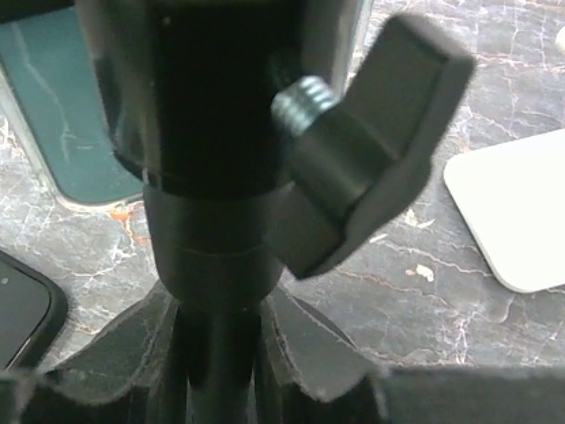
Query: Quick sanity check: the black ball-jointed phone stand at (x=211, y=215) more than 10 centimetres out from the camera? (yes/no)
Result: no
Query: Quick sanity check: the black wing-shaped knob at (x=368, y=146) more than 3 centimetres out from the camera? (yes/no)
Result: yes
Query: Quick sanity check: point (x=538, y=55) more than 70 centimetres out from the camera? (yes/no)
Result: no
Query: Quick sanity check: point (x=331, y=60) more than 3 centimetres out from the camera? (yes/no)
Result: yes
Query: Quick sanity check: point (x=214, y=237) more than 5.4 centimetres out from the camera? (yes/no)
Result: yes
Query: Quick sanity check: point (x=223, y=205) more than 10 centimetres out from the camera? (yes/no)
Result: no
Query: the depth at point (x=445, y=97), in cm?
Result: 4.9
